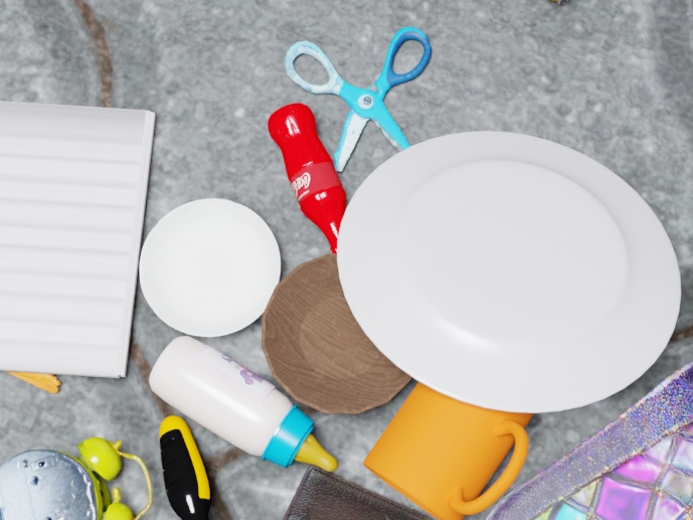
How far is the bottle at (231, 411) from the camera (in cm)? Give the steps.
Edge pixels: (158, 357), (336, 465)
Real span: about 14.8 cm
Span in the image = sqrt((336 - 158)^2 + (465 - 357)^2) = 208 px
Focal length: about 920 px
Distance = focal length * real span / span in the image = 920 * 14.8 / 208 = 65.5 cm
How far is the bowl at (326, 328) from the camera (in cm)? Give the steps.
Edge pixels: (287, 274), (370, 410)
Real span: about 11.6 cm
Span in the image = sqrt((370 - 287)^2 + (410 - 274)^2) = 159 px
Distance = focal length * real span / span in the image = 920 * 11.6 / 159 = 67.1 cm
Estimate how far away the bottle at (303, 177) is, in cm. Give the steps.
Edge pixels: (278, 109), (335, 252)
Real span: about 11.5 cm
Span in the image = sqrt((335 - 278)^2 + (252 - 109)^2) = 154 px
Distance = focal length * real span / span in the image = 920 * 11.5 / 154 = 68.7 cm
